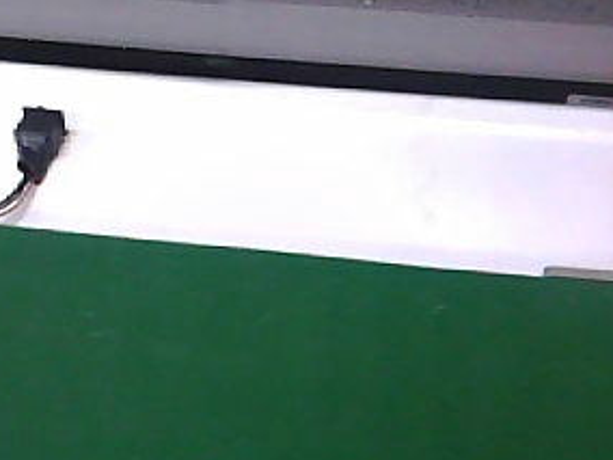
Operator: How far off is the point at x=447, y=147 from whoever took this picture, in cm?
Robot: The camera sees the point at x=447, y=147 at a depth of 52.6 centimeters.
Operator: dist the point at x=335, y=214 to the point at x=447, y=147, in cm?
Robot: Measured point to point, the point at x=335, y=214 and the point at x=447, y=147 are 7.1 centimeters apart.
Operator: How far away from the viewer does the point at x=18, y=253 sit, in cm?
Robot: The point at x=18, y=253 is at a depth of 38.5 centimeters.
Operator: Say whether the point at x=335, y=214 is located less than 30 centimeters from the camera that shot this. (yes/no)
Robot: no
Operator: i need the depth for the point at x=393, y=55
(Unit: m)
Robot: Looking through the camera, the point at x=393, y=55 is about 0.547 meters away.
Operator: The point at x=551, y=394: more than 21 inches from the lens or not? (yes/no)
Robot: no
